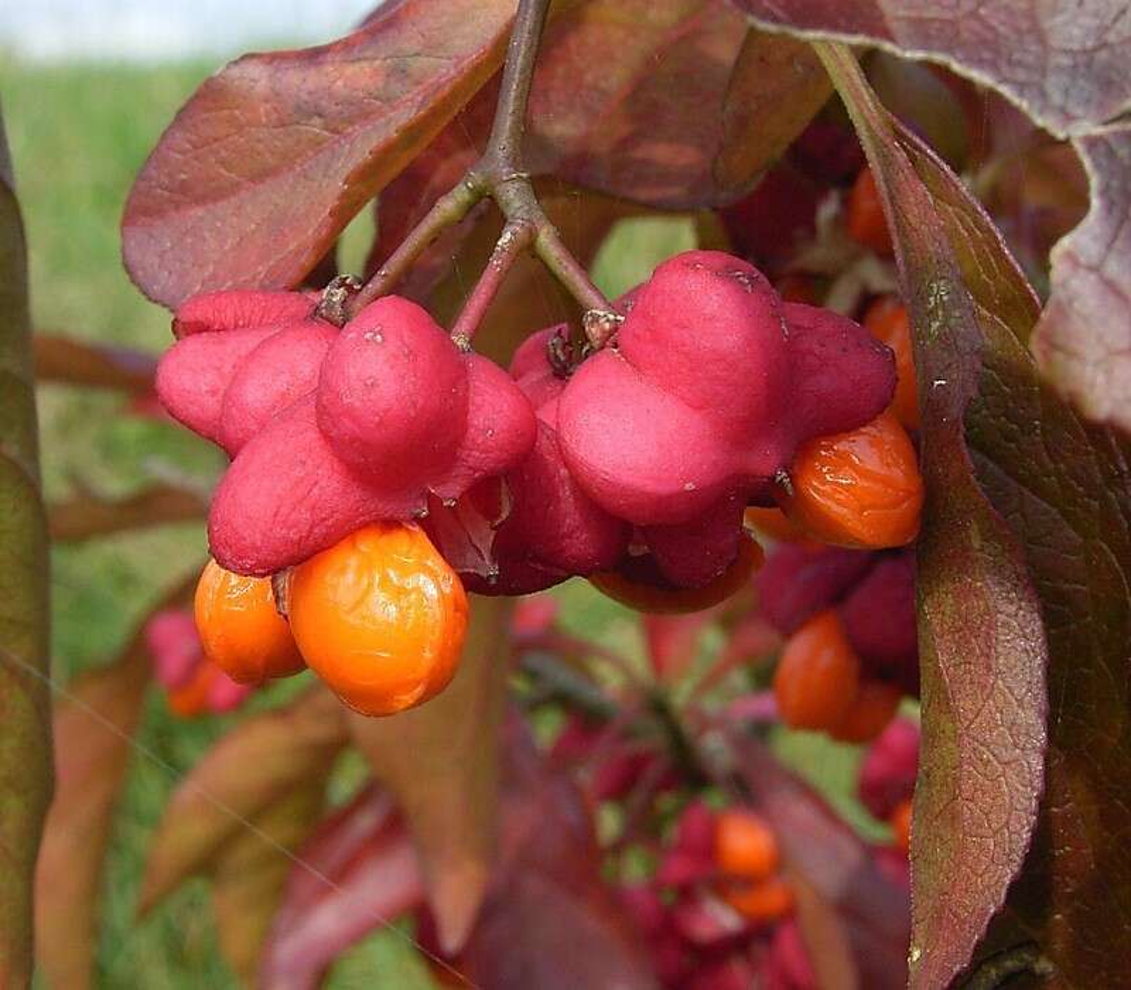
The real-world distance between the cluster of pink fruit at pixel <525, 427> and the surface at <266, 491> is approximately 0.010 metres.
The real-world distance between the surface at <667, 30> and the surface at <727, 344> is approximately 0.033 metres.
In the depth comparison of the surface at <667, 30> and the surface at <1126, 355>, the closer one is the surface at <1126, 355>.
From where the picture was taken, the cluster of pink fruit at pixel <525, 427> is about 0.097 metres away.
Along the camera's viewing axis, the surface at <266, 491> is 0.095 metres out.
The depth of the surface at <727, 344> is 0.096 metres.
